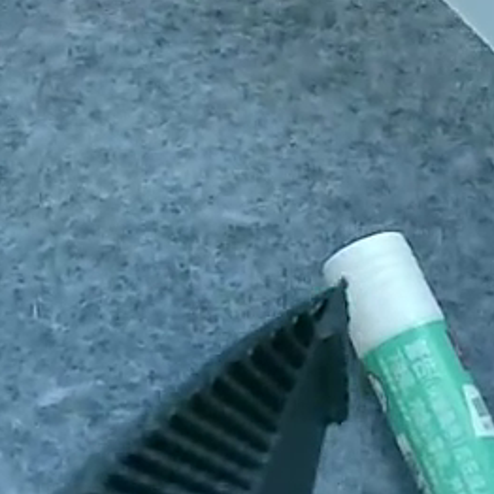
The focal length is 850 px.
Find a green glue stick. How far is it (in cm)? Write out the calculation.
Pixel: (438, 436)
Endpoints: (405, 460), (490, 418)
Size in pixels = sqrt((490 - 405)**2 + (460 - 418)**2) = 95 px
Real size ~ 1.9 cm
Distance from the camera = focal length * real size / size in pixels = 850 * 1.9 / 95 = 17.0 cm
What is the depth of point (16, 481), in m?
0.182
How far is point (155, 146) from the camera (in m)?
0.212
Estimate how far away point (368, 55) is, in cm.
21.8
